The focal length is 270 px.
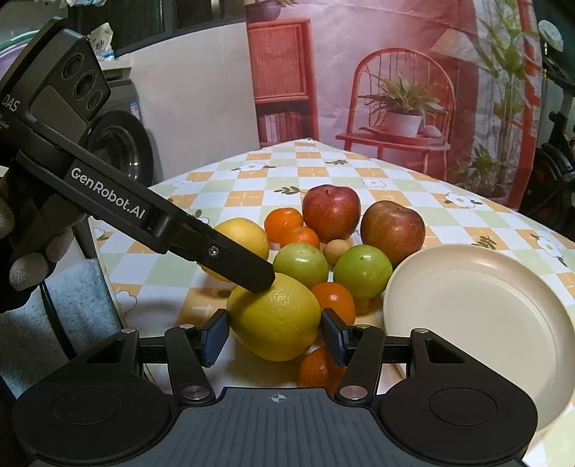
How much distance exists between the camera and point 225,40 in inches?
36.08

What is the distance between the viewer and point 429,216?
1.076ft

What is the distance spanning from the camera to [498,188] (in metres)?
0.869

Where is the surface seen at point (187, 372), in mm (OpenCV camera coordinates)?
(-25, 34, 67)

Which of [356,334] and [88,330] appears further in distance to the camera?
[88,330]

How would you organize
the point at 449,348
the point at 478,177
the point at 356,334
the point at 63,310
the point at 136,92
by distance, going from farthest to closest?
the point at 136,92 > the point at 478,177 > the point at 63,310 > the point at 356,334 > the point at 449,348

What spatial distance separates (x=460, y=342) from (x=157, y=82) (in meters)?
1.453

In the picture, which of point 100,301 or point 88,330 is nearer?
point 88,330

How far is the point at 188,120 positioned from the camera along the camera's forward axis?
3.810 ft

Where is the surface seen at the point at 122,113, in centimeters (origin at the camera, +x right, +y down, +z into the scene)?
(-67.8, -61.2, 93.1)

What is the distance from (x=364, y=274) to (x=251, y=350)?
0.346ft

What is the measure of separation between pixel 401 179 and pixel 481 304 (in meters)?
0.315

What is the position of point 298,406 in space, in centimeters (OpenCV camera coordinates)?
(0.5, 3.4, 5.2)

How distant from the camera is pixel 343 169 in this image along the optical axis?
483 mm

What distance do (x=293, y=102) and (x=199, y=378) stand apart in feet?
3.062

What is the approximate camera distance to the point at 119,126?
0.953 metres

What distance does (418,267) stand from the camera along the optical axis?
218 millimetres

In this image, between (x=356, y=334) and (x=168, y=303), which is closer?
(x=356, y=334)

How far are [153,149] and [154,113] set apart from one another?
0.198 metres

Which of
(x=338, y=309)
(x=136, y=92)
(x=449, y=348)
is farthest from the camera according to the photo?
(x=136, y=92)

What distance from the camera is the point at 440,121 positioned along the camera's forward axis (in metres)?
0.777

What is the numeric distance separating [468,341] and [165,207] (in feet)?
0.730

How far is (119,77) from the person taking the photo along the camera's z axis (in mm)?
947
